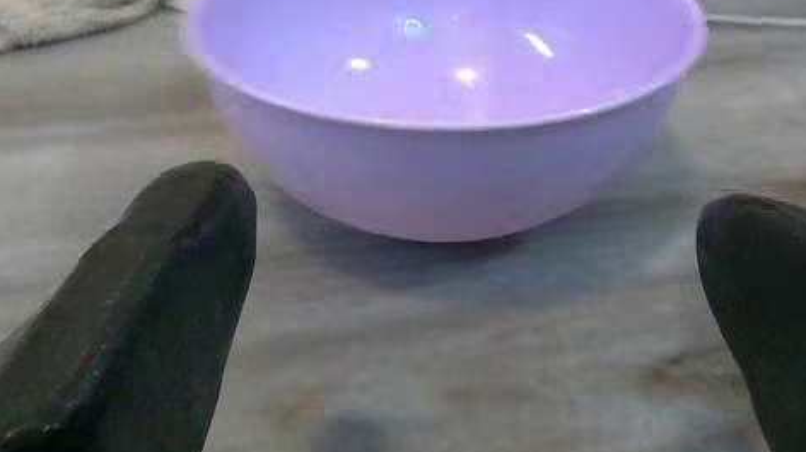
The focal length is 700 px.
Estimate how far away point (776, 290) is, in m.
0.082
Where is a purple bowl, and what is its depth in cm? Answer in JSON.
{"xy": [443, 69], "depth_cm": 23.9}
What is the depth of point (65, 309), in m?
0.064
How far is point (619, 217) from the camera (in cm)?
21.0
